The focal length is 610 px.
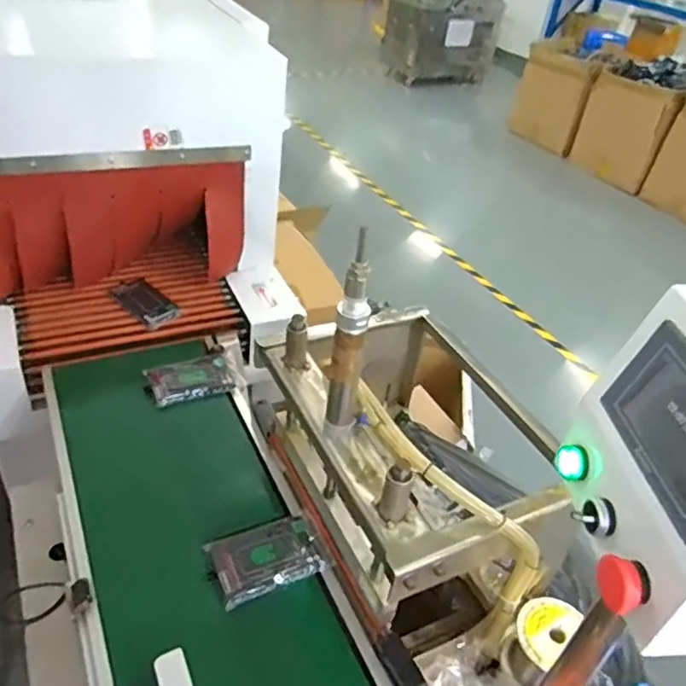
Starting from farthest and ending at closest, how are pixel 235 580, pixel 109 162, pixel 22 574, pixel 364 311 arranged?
pixel 109 162, pixel 22 574, pixel 235 580, pixel 364 311

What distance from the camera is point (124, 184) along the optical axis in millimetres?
1086

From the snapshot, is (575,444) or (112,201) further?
(112,201)

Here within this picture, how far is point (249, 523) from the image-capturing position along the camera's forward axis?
2.796 ft

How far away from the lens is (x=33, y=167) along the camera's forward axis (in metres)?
1.004

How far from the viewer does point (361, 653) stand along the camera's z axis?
0.731 m

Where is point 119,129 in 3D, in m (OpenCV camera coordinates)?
(-0.375, -0.359, 1.021)

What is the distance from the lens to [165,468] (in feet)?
2.997

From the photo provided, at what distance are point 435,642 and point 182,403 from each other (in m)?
0.524

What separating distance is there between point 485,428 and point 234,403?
1.187 m

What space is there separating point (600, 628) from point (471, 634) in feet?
0.822

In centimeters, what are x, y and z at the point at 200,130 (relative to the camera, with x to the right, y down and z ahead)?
(-25.4, -38.1, 108.7)

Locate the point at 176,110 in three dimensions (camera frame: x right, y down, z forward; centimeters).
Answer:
(-29.0, -40.4, 105.7)

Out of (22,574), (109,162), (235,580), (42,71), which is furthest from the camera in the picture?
(109,162)

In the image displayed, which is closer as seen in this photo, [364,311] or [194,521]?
[364,311]

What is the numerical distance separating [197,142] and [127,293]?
0.325m

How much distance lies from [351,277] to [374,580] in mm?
361

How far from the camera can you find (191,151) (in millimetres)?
1093

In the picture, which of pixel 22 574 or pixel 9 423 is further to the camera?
pixel 9 423

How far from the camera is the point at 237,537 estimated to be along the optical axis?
0.800 metres

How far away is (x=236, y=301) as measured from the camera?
123.7 cm

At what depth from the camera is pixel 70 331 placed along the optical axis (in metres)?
1.107

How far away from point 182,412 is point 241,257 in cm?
41.1
